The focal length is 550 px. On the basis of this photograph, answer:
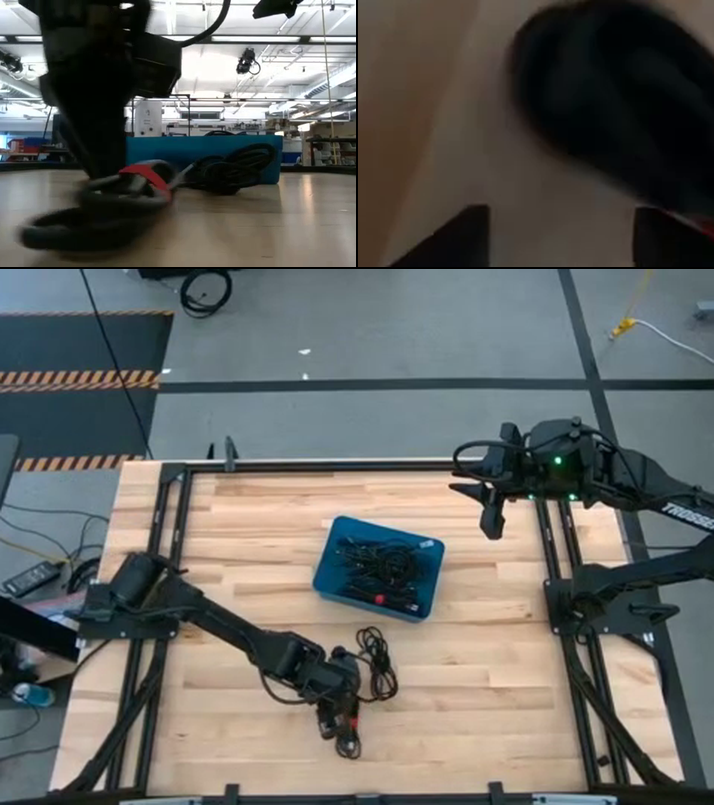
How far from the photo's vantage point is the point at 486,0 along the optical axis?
0.361 feet

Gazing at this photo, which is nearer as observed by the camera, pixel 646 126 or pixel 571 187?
pixel 646 126

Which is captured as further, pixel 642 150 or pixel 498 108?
pixel 498 108

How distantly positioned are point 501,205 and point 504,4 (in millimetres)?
42

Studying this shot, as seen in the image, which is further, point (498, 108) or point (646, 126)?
point (498, 108)

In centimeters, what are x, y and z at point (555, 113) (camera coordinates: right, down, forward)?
(0.3, -0.4, 9.5)

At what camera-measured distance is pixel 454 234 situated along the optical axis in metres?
0.09

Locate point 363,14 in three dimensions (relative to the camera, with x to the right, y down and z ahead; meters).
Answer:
(-0.033, -0.023, 0.102)

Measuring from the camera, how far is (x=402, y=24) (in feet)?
0.34

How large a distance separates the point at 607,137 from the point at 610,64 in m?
0.01

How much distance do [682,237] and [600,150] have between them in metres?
0.02

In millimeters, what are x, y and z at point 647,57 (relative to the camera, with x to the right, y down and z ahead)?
(18, -12, 90)

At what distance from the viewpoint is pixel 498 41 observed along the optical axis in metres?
0.11

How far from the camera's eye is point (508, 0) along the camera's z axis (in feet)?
0.37

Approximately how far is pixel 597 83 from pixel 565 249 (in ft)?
0.16

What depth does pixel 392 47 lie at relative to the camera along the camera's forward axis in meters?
0.10

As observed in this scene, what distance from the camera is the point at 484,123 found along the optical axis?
0.371 feet

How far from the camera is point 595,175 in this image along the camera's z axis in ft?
0.41

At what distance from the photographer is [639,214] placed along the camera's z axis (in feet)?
0.34

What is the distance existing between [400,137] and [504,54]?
0.03m

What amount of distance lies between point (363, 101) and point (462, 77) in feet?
0.07
